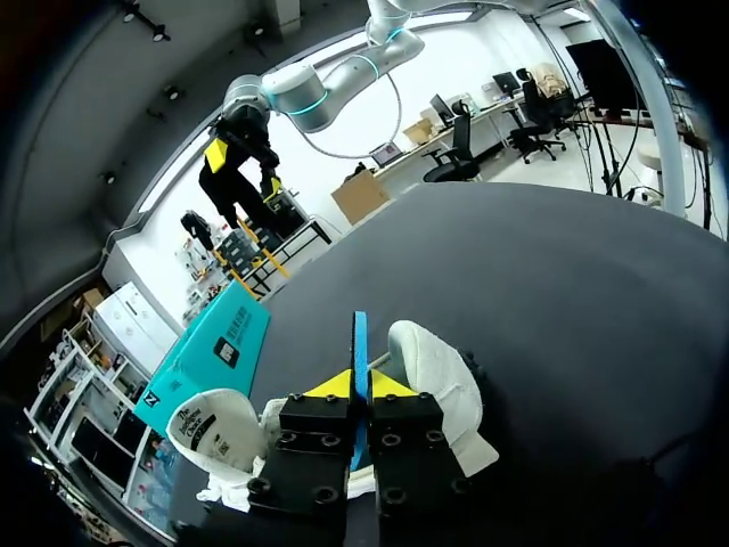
Out of the spot at pixel (x=501, y=329) and the spot at pixel (x=434, y=237), which one is the farther away?
Answer:
The spot at pixel (x=434, y=237)
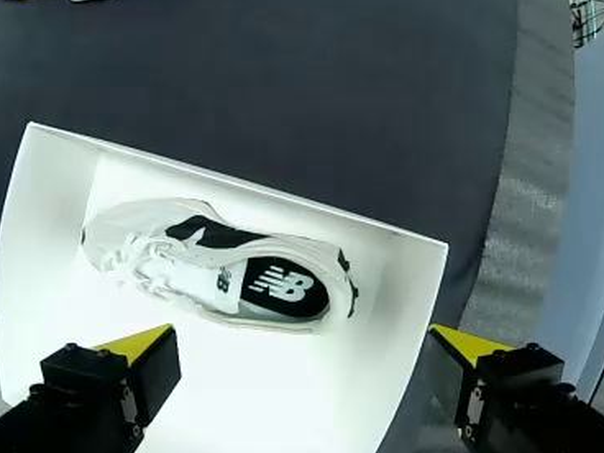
Out of the spot at pixel (x=174, y=59) and the boxed shoe located at (x=217, y=265), which one is the farther away?
Answer:
The spot at pixel (x=174, y=59)
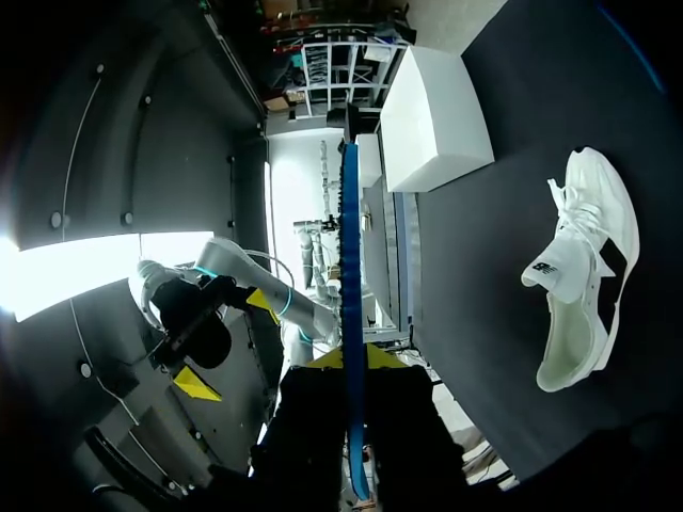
Out of the table located at (x=502, y=320) and the shoebox located at (x=432, y=117), which one is the farther away?
Answer:
The table
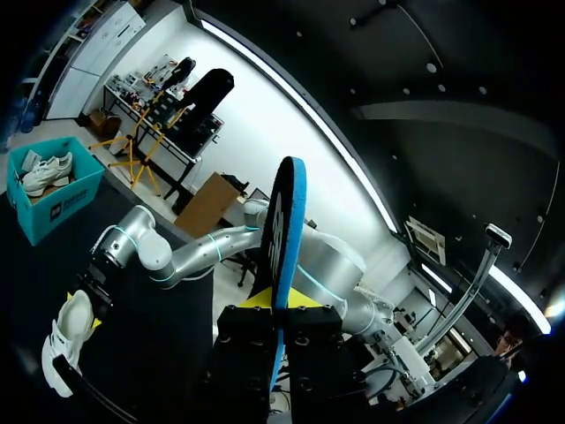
Out of the spot at pixel (x=410, y=105) and the spot at pixel (x=417, y=230), which one is the farther away?
Answer:
The spot at pixel (x=417, y=230)
